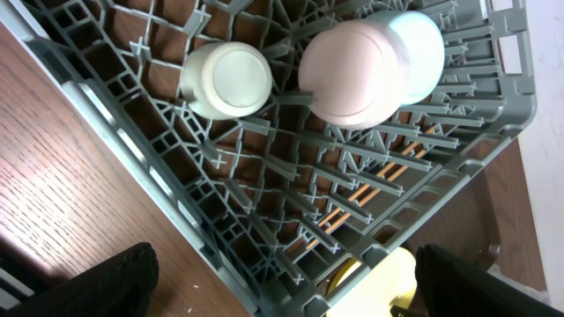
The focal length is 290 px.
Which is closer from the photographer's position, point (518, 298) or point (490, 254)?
point (518, 298)

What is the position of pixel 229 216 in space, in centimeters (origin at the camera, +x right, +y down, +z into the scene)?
(-6.7, 7.0, 35.5)

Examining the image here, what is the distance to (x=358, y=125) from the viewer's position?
30.4 cm

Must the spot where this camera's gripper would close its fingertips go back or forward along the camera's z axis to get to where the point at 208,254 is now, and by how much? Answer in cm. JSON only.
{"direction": "forward", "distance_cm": 16.5}

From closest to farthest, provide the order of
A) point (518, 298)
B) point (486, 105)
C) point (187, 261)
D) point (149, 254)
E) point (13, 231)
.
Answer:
point (518, 298), point (149, 254), point (13, 231), point (187, 261), point (486, 105)

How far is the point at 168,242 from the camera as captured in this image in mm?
338

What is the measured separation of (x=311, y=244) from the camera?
410 millimetres

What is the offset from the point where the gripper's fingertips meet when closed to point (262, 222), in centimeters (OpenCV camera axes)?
(-2.4, 4.0, 24.1)

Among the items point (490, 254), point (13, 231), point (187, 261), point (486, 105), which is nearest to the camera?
point (13, 231)

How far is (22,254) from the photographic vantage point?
28.1cm

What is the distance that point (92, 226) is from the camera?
11.91 inches

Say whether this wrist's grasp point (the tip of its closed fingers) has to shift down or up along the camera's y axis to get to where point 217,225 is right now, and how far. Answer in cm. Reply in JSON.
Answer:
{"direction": "down", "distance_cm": 4.8}

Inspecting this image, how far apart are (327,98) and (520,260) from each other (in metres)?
0.744

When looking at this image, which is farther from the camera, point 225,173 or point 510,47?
point 510,47

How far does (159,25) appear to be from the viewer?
0.290 meters

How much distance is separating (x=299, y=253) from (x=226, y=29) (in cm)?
30.6

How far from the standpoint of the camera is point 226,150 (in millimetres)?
335

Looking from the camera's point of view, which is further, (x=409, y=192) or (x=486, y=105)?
(x=486, y=105)

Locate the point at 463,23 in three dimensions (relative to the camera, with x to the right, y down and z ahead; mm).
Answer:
(272, -207, 430)

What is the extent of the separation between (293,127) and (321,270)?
192mm

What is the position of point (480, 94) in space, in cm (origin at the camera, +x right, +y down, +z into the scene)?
(33.2, -10.9, 47.7)

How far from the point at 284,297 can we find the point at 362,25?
300mm

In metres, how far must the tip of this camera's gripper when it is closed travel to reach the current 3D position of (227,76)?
0.168

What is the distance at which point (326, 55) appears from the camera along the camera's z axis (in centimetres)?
28.4

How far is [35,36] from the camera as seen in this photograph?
18.1 cm

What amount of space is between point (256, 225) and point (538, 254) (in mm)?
815

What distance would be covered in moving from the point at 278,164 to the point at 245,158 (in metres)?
0.048
